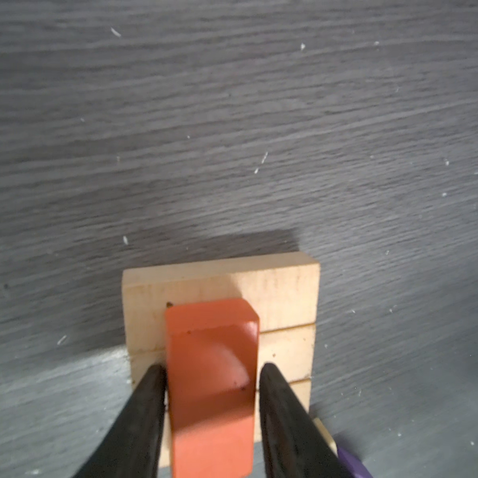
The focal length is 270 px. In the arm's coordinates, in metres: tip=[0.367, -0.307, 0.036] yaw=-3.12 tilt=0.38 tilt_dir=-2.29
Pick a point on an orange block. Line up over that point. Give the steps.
Orange block: pixel (211, 393)
Where the gripper would land: (205, 383)
Error right in the image: about -0.001 m
Error up in the image: about 0.006 m (as if seen from straight overhead; perspective puts the point's pixel below the landing spot)
Image right, in the arm's axes = (cos(yaw), sin(yaw)) = (cos(-3.12), sin(-3.12)) = (-1.000, -0.022)
Image up, in the arm's axes = (-sin(yaw), cos(yaw)) = (0.022, -1.000)
Move = error right * image right + error up * image up = -0.001 * (-1.000, -0.022) + 0.006 * (0.022, -1.000) = (0.001, -0.006) m
New position = tip + move = (0.367, -0.307) + (0.001, -0.006) = (0.368, -0.313) m
Length of the move = sqrt(0.001^2 + (-0.006)^2) = 0.006 m
Lined up before the move (within 0.02 m)? 0.006 < 0.02, so yes
